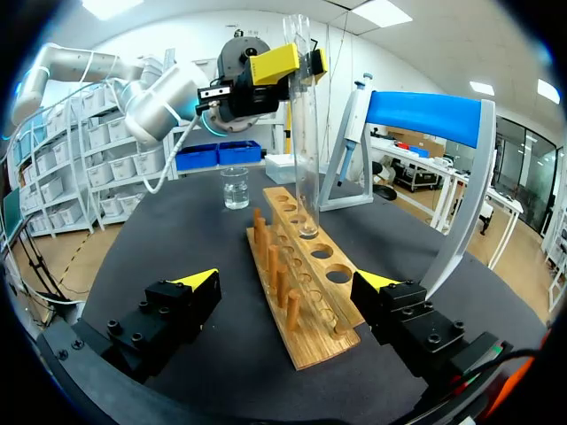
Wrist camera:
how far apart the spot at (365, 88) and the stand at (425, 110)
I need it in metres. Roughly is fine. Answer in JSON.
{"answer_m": 0.13}
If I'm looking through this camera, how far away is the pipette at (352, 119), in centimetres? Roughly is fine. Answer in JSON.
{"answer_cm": 29}
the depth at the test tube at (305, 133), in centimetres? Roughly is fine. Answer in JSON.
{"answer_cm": 14}
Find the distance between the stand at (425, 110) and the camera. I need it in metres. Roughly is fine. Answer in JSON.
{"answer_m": 0.19}
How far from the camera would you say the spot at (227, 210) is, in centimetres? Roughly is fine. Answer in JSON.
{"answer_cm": 41}
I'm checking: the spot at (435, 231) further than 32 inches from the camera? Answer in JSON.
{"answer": false}
